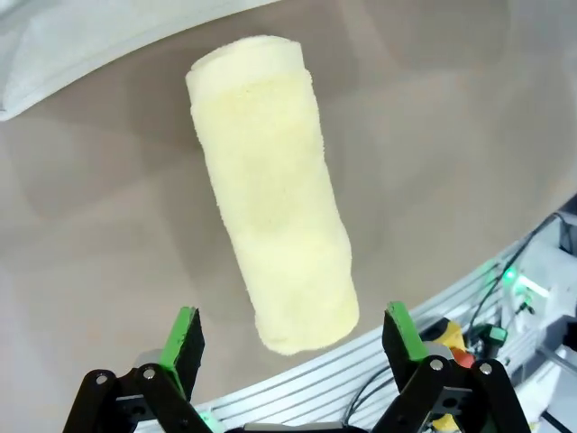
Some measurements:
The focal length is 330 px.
Depth to the yellow towel at (271, 207), please. Tell me briefly.

Roughly 0.191 metres from the viewpoint.

Quick one: depth of the spot at (315, 232)? Answer in a sentence.

I'd say 0.197 metres.

Depth of the spot at (244, 356) from the viewer? Tell me briefly.

Roughly 0.280 metres.

